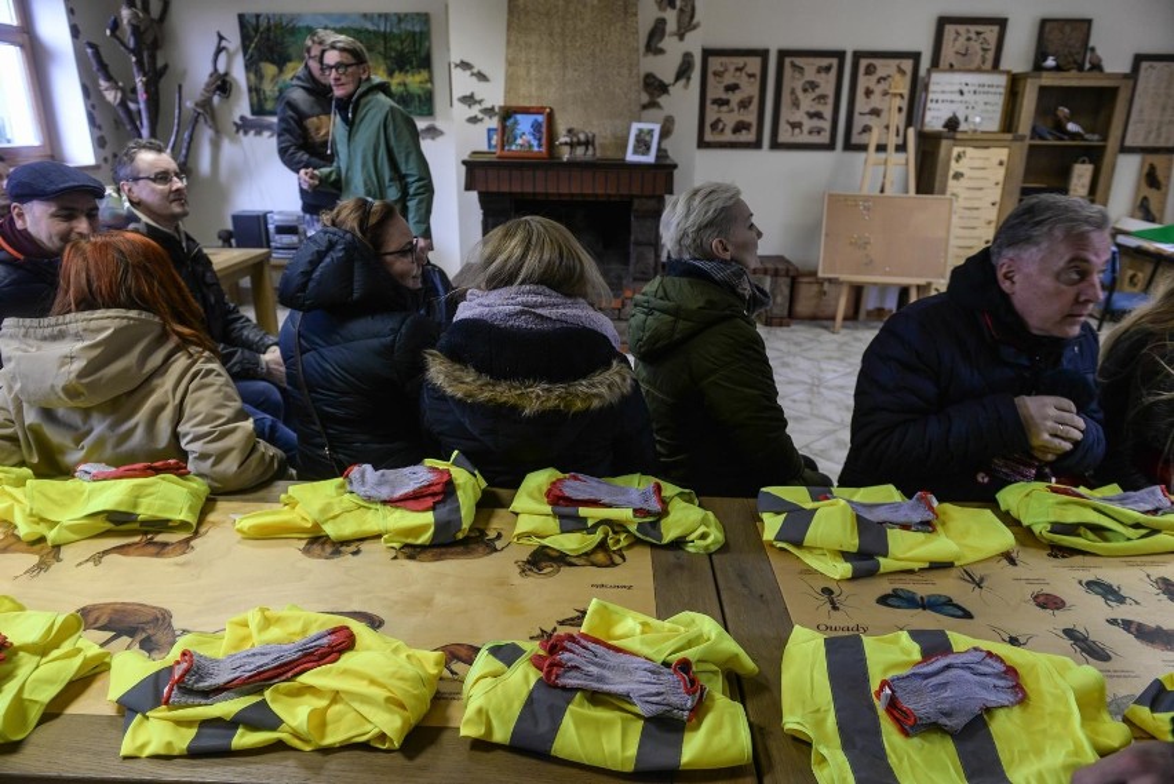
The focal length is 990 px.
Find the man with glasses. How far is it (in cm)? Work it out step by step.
Location: (201, 280)
Endpoints: (127, 145), (295, 454)
Size in the image = sqrt((295 - 127)^2 + (454 - 145)^2) = 352 px
True size ≈ 106.5 cm
Distance from the camera = focal length * true size / size in the image = 990 * 106.5 / 352 = 299.5 cm
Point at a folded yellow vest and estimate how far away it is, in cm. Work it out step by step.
Location: (288, 706)
Endpoints: (112, 700), (437, 678)
Size in the image = sqrt((437 - 112)^2 + (700 - 678)^2) = 326 px
True size ≈ 48.4 cm
Distance from the camera = focal length * true size / size in the image = 990 * 48.4 / 326 = 147.0 cm
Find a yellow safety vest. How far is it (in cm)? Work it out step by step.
Location: (934, 752)
Endpoints: (783, 697), (1127, 733)
Size in the image = sqrt((1127 - 783)^2 + (733 - 697)^2) = 346 px
True size ≈ 50.9 cm
Distance from the camera = focal length * true size / size in the image = 990 * 50.9 / 346 = 145.6 cm
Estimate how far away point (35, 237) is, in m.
2.61
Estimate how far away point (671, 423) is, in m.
2.51
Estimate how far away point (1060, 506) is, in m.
1.89
